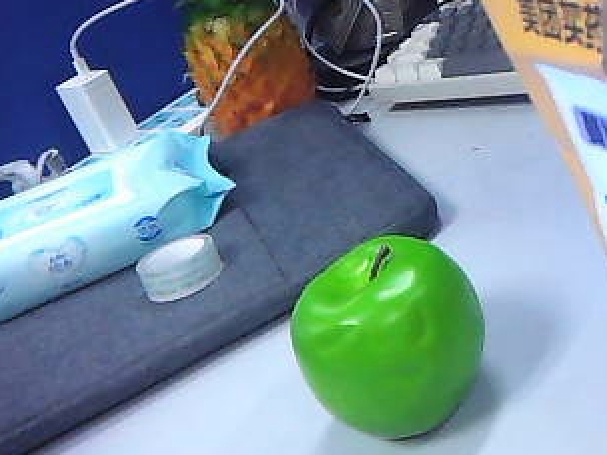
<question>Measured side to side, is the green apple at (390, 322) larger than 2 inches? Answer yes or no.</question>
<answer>Yes</answer>
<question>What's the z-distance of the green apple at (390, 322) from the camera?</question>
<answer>Close to 14.2 inches.</answer>
